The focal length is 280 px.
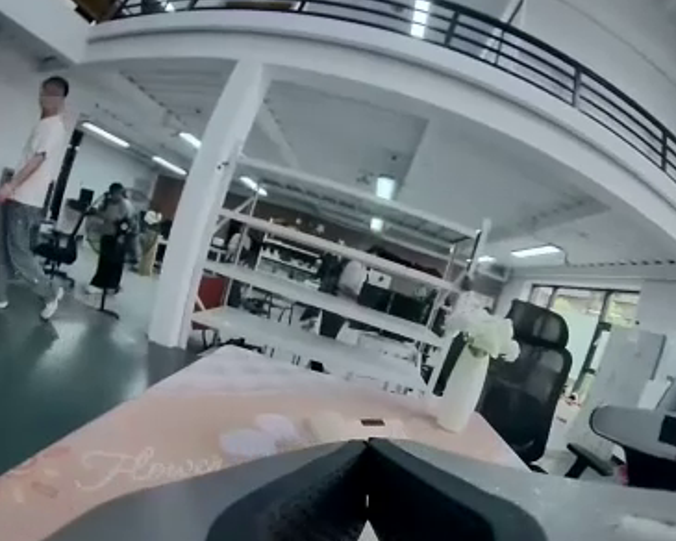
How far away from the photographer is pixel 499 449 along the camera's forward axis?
0.454 metres

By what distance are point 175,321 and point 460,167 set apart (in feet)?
10.368

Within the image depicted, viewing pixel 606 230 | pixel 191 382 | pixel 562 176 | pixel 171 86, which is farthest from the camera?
pixel 171 86

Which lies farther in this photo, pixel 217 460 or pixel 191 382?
pixel 191 382

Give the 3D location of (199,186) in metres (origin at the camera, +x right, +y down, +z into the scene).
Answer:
(-1.020, -0.626, 1.948)

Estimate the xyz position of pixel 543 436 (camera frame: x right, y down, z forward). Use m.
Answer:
(0.901, 0.726, 0.914)

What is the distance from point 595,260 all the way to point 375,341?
385.3 centimetres

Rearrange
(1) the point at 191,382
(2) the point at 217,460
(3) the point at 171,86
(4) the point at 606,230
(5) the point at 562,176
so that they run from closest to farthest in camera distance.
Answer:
(2) the point at 217,460
(1) the point at 191,382
(5) the point at 562,176
(4) the point at 606,230
(3) the point at 171,86

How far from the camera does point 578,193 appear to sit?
224.3 cm

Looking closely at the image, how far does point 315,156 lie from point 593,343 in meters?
5.390

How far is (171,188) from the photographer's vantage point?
551.6cm

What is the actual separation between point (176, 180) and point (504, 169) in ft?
19.602

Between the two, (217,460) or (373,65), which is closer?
(217,460)

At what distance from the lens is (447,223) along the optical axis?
1867mm

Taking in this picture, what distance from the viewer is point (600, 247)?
294.7cm

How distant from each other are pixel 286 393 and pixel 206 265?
6.079ft

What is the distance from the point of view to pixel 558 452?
226.6cm

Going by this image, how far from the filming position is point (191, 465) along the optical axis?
259 mm

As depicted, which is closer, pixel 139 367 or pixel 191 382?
pixel 191 382

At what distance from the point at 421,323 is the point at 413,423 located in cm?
222.9

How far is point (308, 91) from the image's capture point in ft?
8.639

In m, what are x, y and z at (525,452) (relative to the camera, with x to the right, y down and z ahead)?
(0.817, 0.801, 0.920)

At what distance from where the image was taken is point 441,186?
351.8 cm
